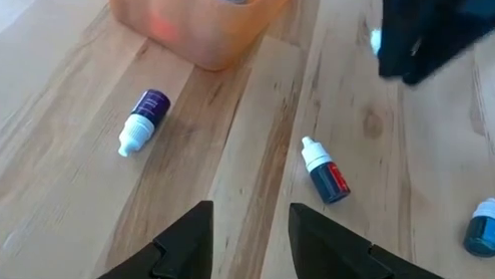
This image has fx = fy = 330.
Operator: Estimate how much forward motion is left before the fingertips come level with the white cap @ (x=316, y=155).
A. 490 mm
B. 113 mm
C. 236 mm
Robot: B
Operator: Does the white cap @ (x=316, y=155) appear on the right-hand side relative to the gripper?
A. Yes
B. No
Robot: A
